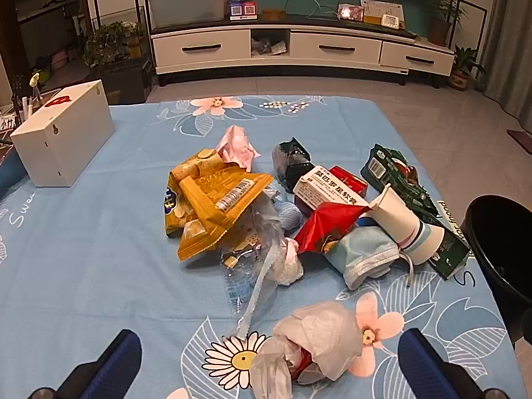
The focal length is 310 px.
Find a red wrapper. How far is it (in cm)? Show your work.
Pixel: (327, 223)
Endpoints: (298, 253), (347, 204)
Apparent span = √((347 − 298)² + (253 − 204)²) = 69 px
Real span ≈ 6.9 cm
Depth = focal length × real span / apparent span = 310 × 6.9 / 69 = 31.0 cm
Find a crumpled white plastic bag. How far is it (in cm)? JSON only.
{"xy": [317, 345], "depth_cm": 21.7}
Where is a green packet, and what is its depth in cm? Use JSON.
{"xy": [403, 182], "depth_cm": 37.3}
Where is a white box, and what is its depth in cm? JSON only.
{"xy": [64, 142], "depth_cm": 40.2}
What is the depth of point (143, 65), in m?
1.49
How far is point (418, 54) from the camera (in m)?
1.66
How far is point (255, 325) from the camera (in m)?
0.29
